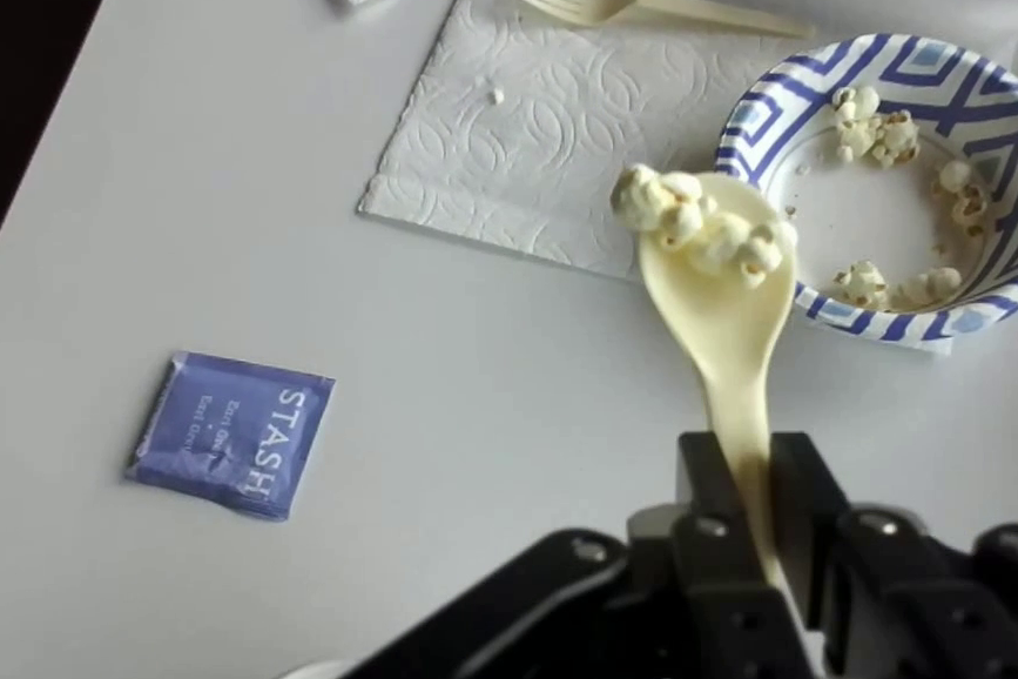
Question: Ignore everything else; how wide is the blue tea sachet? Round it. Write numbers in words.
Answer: Eight centimetres

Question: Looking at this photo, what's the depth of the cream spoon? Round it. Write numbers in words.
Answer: Eighteen centimetres

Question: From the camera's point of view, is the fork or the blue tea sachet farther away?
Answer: The fork

